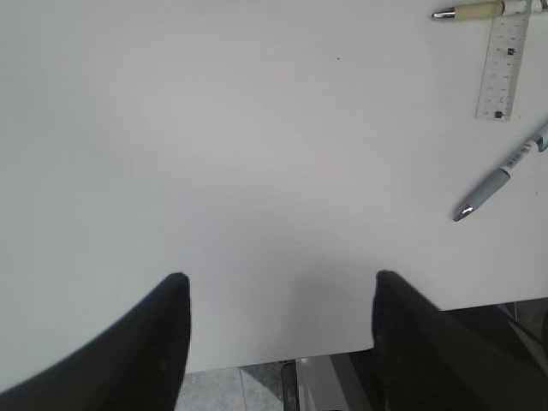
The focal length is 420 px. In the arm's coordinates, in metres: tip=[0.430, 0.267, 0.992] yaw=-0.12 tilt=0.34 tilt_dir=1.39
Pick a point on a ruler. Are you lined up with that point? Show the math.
Ruler: pixel (509, 29)
Going straight down, the gripper lands at: (271, 221)
Error right in the image ~ 0.191 m
Error up in the image ~ 0.159 m
Image right, in the arm's axes = (cos(yaw), sin(yaw)) = (cos(-0.12), sin(-0.12)) = (0.993, -0.120)
Image up, in the arm's axes = (-sin(yaw), cos(yaw)) = (0.120, 0.993)
Move = error right * image right + error up * image up = 0.191 * (0.993, -0.120) + 0.159 * (0.120, 0.993) = (0.209, 0.135) m
Goal = tip + move = (0.430, 0.267) + (0.209, 0.135) = (0.639, 0.402) m
Distance to move = sqrt(0.209**2 + 0.135**2) = 0.249 m
Lined up (within 0.02 m)? 0.249 >= 0.02, so no
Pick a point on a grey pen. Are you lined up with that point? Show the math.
Grey pen: pixel (537, 143)
Going straight down, the gripper lands at: (271, 221)
Error right in the image ~ 0.215 m
Error up in the image ~ 0.067 m
Image right, in the arm's axes = (cos(yaw), sin(yaw)) = (cos(-0.12), sin(-0.12)) = (0.993, -0.120)
Image up, in the arm's axes = (-sin(yaw), cos(yaw)) = (0.120, 0.993)
Move = error right * image right + error up * image up = 0.215 * (0.993, -0.120) + 0.067 * (0.120, 0.993) = (0.222, 0.041) m
Goal = tip + move = (0.430, 0.267) + (0.222, 0.041) = (0.652, 0.308) m
Distance to move = sqrt(0.222**2 + 0.041**2) = 0.226 m
Lined up (within 0.02 m)? 0.226 >= 0.02, so no
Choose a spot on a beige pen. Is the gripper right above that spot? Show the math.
Beige pen: pixel (455, 14)
Going straight down, the gripper lands at: (271, 221)
Error right in the image ~ 0.145 m
Error up in the image ~ 0.168 m
Image right, in the arm's axes = (cos(yaw), sin(yaw)) = (cos(-0.12), sin(-0.12)) = (0.993, -0.120)
Image up, in the arm's axes = (-sin(yaw), cos(yaw)) = (0.120, 0.993)
Move = error right * image right + error up * image up = 0.145 * (0.993, -0.120) + 0.168 * (0.120, 0.993) = (0.164, 0.149) m
Goal = tip + move = (0.430, 0.267) + (0.164, 0.149) = (0.594, 0.416) m
Distance to move = sqrt(0.164**2 + 0.149**2) = 0.222 m
Lined up (within 0.02 m)? 0.222 >= 0.02, so no
